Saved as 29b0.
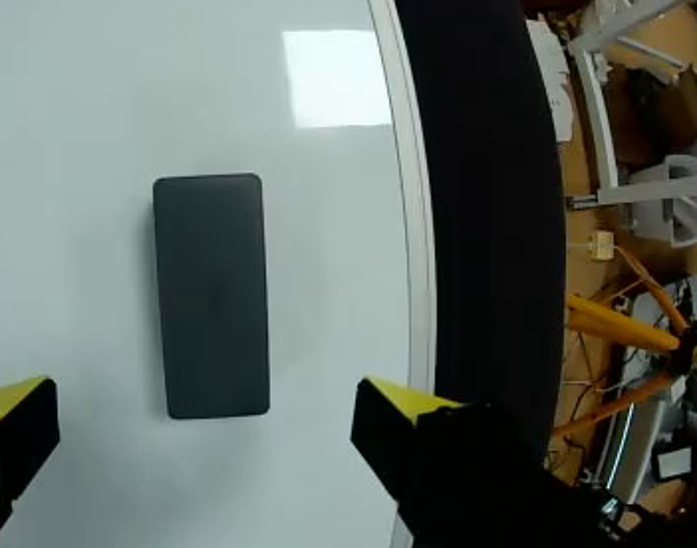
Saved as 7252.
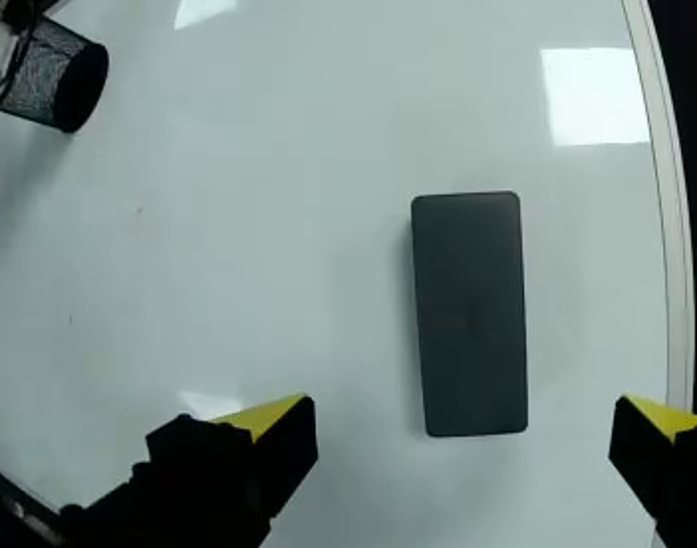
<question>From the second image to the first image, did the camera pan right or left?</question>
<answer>right</answer>
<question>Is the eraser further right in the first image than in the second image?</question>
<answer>no</answer>
